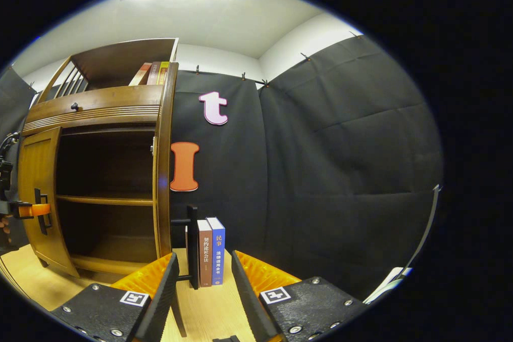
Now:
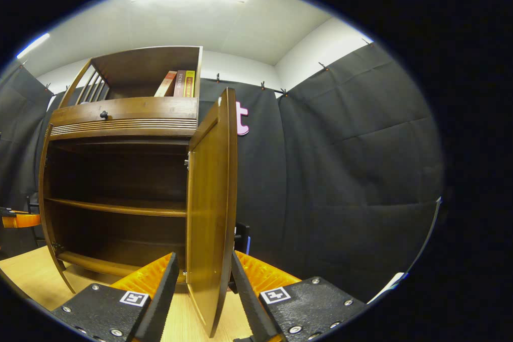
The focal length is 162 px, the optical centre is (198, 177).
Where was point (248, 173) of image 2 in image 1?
[227, 163]
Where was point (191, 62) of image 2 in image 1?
[166, 53]
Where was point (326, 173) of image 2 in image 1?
[309, 161]
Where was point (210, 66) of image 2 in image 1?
[192, 60]
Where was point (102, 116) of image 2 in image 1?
[73, 108]
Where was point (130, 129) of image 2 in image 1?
[100, 118]
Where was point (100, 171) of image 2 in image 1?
[77, 165]
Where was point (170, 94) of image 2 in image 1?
[143, 84]
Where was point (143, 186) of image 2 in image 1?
[118, 178]
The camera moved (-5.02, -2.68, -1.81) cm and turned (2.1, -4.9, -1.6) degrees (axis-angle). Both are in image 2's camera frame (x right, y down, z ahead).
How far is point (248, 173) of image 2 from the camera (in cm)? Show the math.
Match in image 1: (227, 163)
Lens distortion: small
Corrected for the turn = (227, 163) rotated by (-2.1, 4.9, 1.6) degrees = (242, 170)
Shift in x = 242 - 248 = -6 px, too small to triangulate
Estimated depth ≈ 97.3 cm
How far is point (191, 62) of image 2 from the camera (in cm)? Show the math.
Match in image 1: (166, 53)
Lens distortion: too large to triangulate
Estimated depth ≈ 64.6 cm
